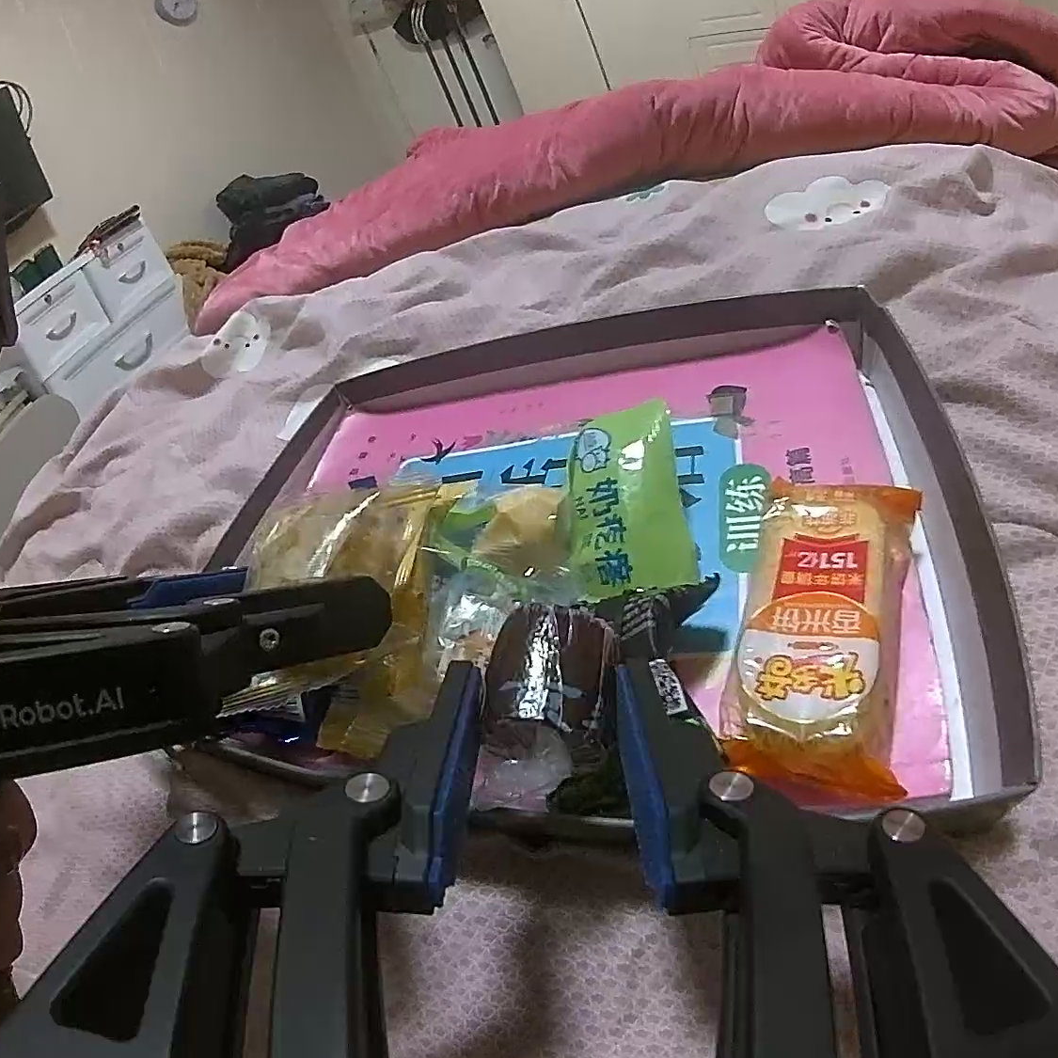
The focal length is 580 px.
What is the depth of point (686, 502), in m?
0.207
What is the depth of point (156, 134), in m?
1.396
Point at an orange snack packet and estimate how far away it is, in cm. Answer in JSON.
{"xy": [805, 703], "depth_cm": 11.6}
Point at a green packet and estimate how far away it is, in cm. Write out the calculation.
Location: (623, 509)
Opposite edges: (564, 513), (678, 490)
Apparent size = √((678 − 564)² + (513 − 490)²) = 116 px
Real size ≈ 3.9 cm
Distance from the camera = focal length × real size / apparent size = 580 × 3.9 / 116 = 19.5 cm
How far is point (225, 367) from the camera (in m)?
0.511
